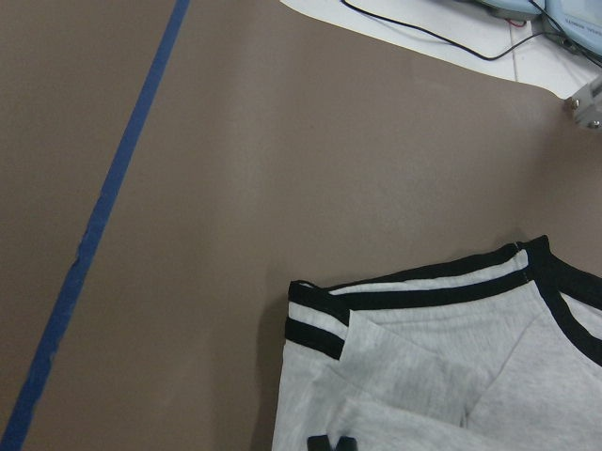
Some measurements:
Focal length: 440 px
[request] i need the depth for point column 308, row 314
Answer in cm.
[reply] Roughly 25.6 cm.
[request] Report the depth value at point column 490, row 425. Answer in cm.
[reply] Roughly 27.5 cm.
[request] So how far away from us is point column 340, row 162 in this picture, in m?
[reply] Roughly 0.330 m.
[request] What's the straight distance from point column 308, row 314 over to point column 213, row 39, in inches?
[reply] Roughly 9.1 in.
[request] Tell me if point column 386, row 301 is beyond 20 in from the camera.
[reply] No.
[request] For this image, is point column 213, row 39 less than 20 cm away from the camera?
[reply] No.
